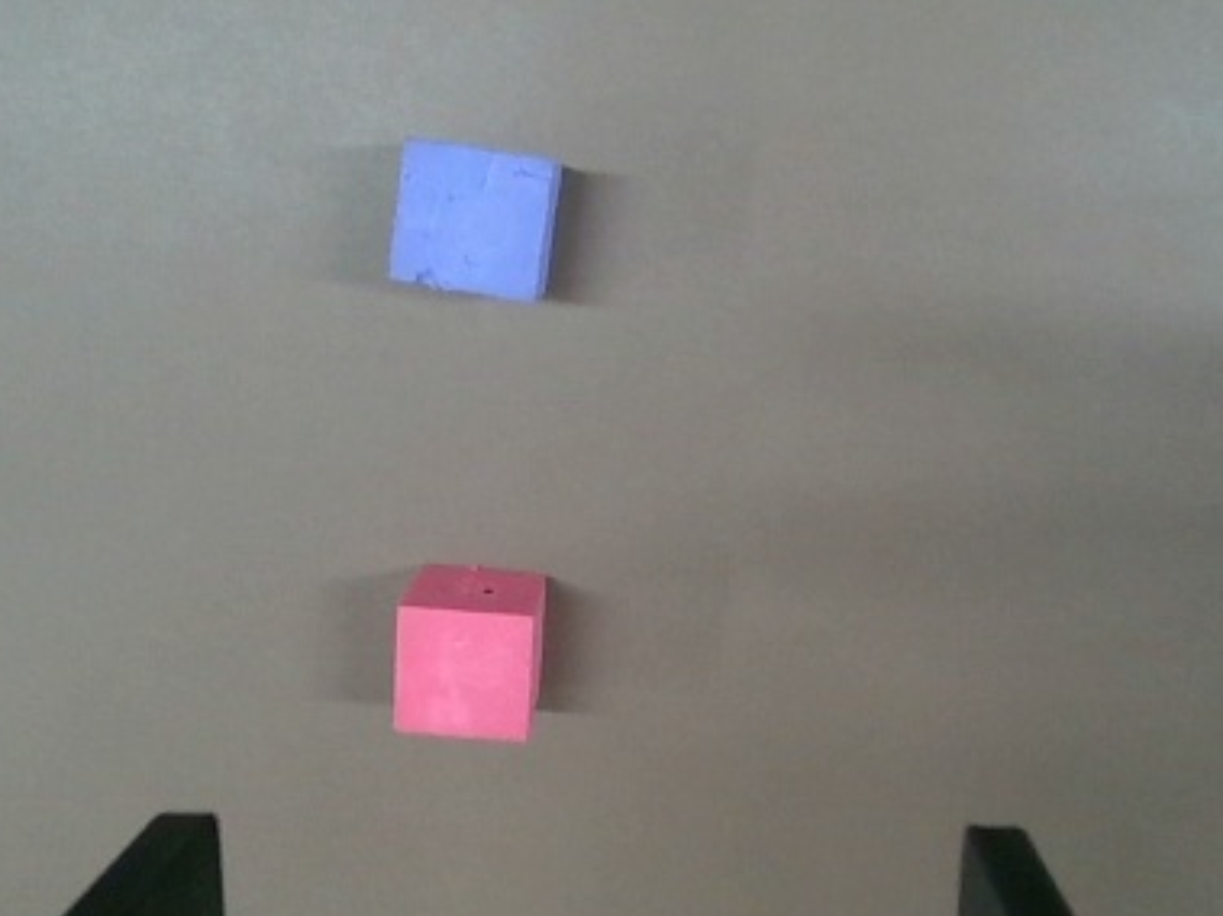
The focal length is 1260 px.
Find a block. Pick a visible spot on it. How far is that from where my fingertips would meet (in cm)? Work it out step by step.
Where the fingertips would meet: pixel (593, 896), depth ≈ 16.4 cm
Block: pixel (472, 233), depth ≈ 51.4 cm
Ahead = object depth - fingertip depth = 51.4 - 16.4 = 35.0 cm
Right of the fingertips ≈ -7.1 cm
Down from the fingertips ≈ -14.0 cm
Total distance = √(ahead² + right² + down²) = √(35.0² + (-7.1)² + (-14.0)²) = 38.4 cm
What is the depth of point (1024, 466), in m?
0.595
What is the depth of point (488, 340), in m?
0.579
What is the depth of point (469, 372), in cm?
58.2
